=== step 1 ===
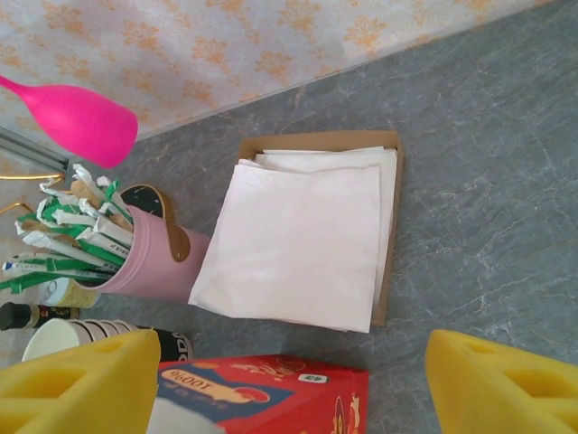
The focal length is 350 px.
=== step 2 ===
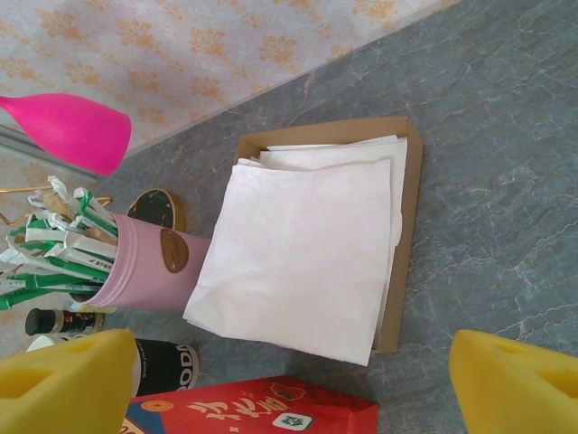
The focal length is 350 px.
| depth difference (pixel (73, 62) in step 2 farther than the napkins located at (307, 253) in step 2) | 15 cm |
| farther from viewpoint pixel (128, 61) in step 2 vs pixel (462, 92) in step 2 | pixel (128, 61) in step 2 |
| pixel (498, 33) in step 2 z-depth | 35 cm |
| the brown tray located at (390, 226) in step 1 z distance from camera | 40 cm |
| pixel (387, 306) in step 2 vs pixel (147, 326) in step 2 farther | pixel (147, 326) in step 2 |
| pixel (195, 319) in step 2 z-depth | 38 cm |
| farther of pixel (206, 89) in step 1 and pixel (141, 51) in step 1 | pixel (206, 89) in step 1 |
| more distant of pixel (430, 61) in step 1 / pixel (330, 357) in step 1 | pixel (430, 61) in step 1 |
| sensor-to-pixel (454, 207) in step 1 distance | 40 cm |
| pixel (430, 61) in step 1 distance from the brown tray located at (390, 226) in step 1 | 24 cm |
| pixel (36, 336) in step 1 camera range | 36 cm |
